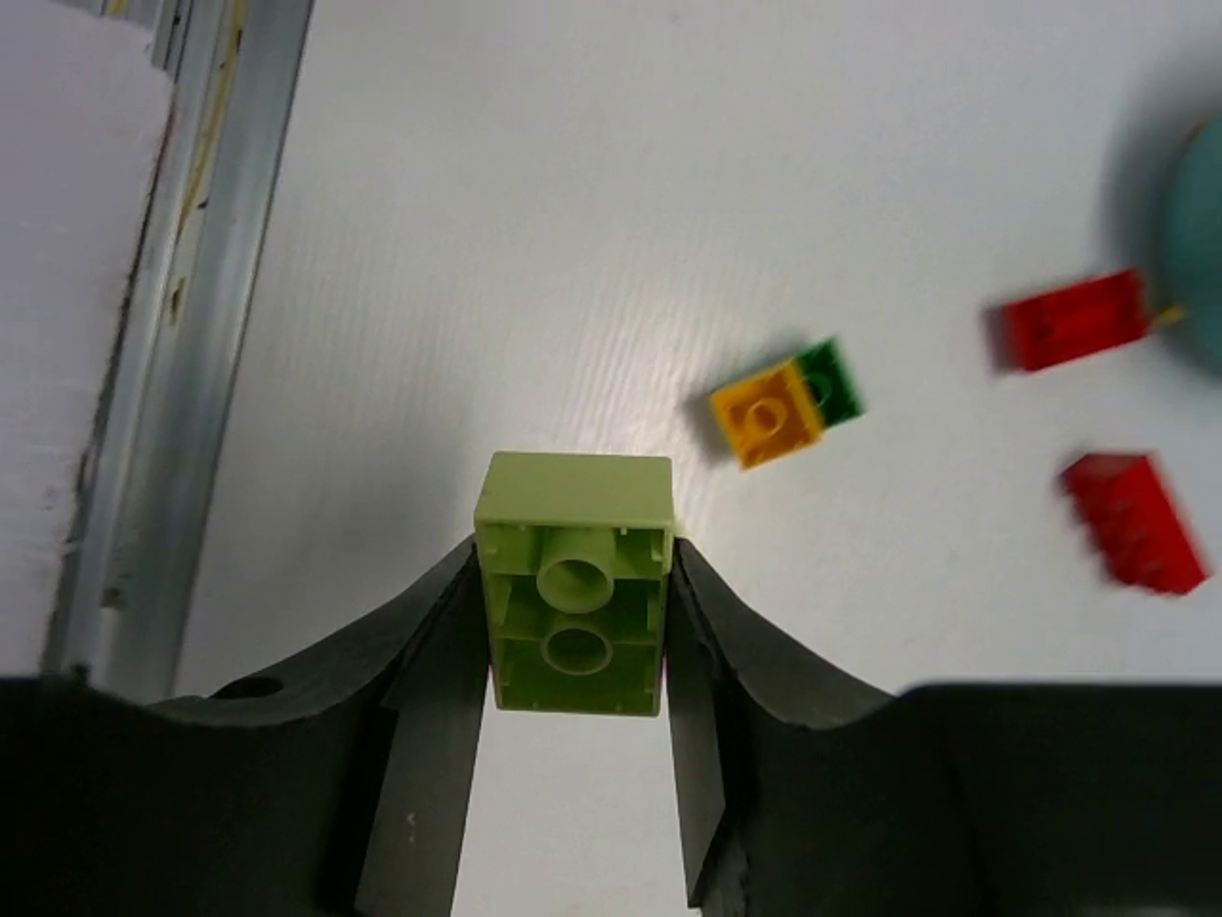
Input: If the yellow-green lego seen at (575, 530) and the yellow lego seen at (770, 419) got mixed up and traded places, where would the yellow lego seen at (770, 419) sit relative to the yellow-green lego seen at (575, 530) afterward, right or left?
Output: Left
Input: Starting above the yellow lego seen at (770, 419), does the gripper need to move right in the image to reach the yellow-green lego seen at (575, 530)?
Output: No
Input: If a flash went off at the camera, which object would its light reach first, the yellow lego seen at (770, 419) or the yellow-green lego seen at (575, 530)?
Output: The yellow-green lego
